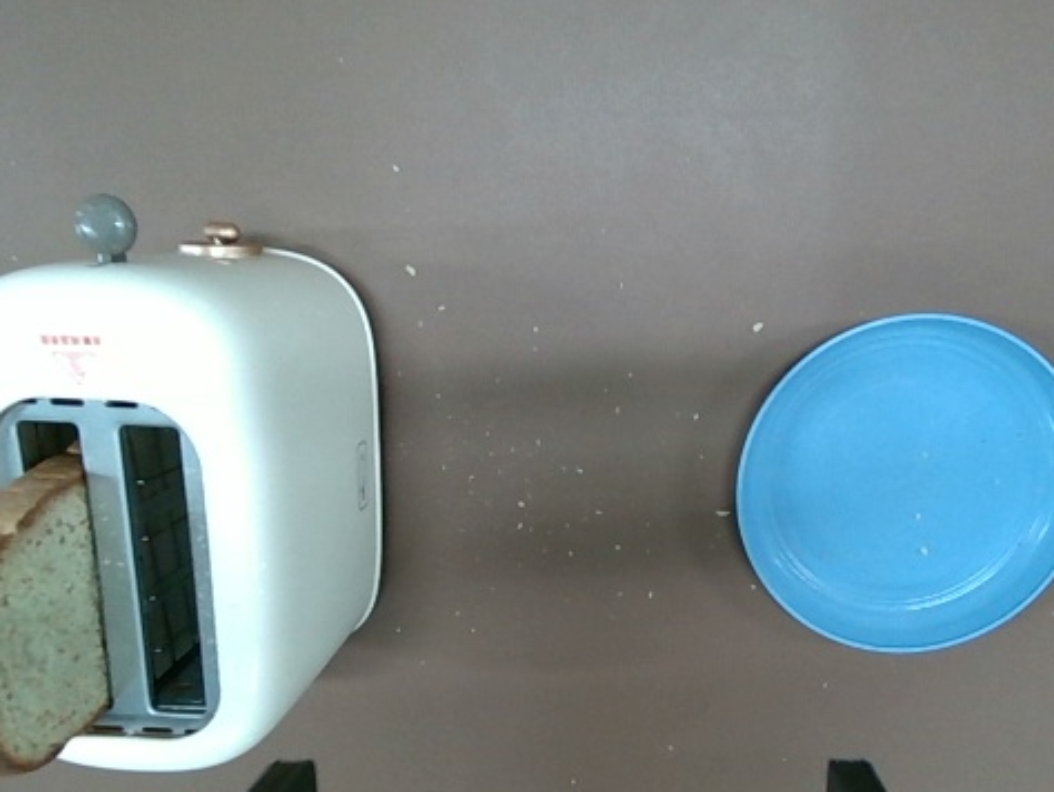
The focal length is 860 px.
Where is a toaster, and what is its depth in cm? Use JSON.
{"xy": [205, 370], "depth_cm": 33.7}
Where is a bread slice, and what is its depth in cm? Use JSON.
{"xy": [7, 615], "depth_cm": 31.0}
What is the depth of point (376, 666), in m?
0.544
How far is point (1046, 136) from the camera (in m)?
0.457
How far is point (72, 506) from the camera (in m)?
0.345
